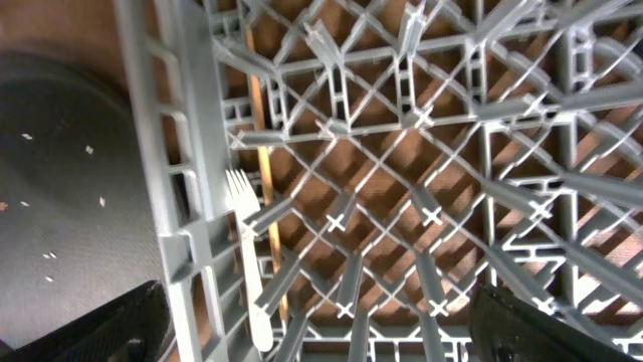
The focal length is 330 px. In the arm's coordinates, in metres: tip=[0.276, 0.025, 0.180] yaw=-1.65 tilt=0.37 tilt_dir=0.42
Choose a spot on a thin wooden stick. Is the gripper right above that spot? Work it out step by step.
Thin wooden stick: at (265, 175)
Spot straight below the gripper: (351, 220)
Gap right in the picture ≈ -0.072 m
Gap up in the picture ≈ 0.022 m
Picture right, in the arm's axes = (cos(yaw), sin(yaw)) = (cos(-1.65), sin(-1.65)) = (-0.079, -0.997)
Picture up, in the arm's axes = (-sin(yaw), cos(yaw)) = (0.997, -0.079)
Move = gap right × picture right + gap up × picture up = -0.072 × (-0.079, -0.997) + 0.022 × (0.997, -0.079) = (0.028, 0.070) m
Target = tip + move = (0.276, 0.025) + (0.028, 0.070) = (0.304, 0.095) m
Distance to move = √(0.028² + 0.070²) = 0.075 m
Lined up (within 0.02 m)? 0.075 ≥ 0.02, so no
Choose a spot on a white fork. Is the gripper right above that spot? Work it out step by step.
White fork: at (246, 262)
Spot straight below the gripper: (351, 220)
Gap right in the picture ≈ -0.088 m
Gap up in the picture ≈ -0.049 m
Picture right, in the arm's axes = (cos(yaw), sin(yaw)) = (cos(-1.65), sin(-1.65)) = (-0.079, -0.997)
Picture up, in the arm's axes = (-sin(yaw), cos(yaw)) = (0.997, -0.079)
Move = gap right × picture right + gap up × picture up = -0.088 × (-0.079, -0.997) + (-0.049) × (0.997, -0.079) = (-0.042, 0.092) m
Target = tip + move = (0.276, 0.025) + (-0.042, 0.092) = (0.234, 0.117) m
Distance to move = √((-0.042)² + 0.092²) = 0.101 m
Lined up (within 0.02 m)? 0.101 ≥ 0.02, so no
